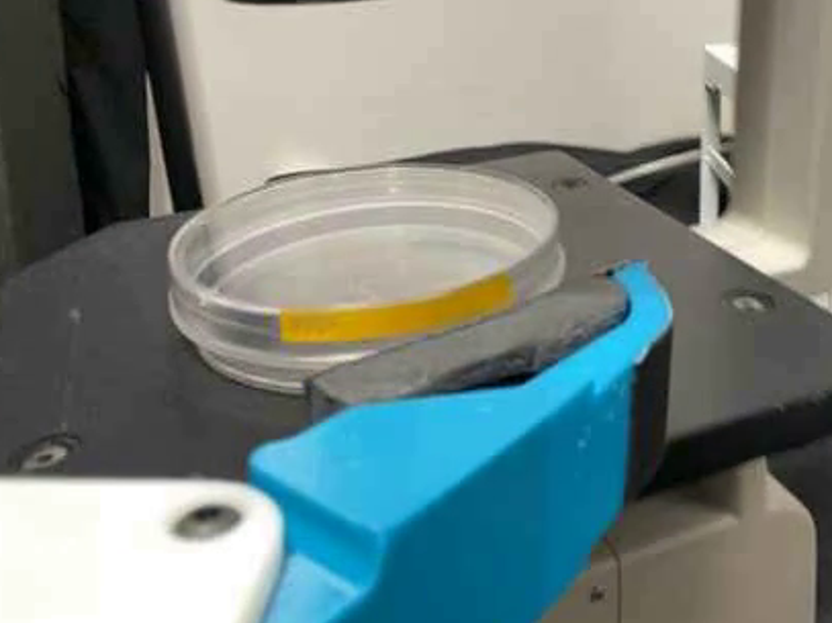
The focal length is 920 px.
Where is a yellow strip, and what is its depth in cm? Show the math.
Location: (393, 313)
Endpoints: (279, 333), (515, 294)
Span in the image = sqrt((515 - 279)^2 + (333 - 294)^2) = 239 px
Real span: about 5.0 cm
Distance from the camera = focal length * real span / span in the image = 920 * 5.0 / 239 = 19.2 cm
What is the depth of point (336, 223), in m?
0.230
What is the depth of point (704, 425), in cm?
17.9
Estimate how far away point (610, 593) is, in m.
0.218
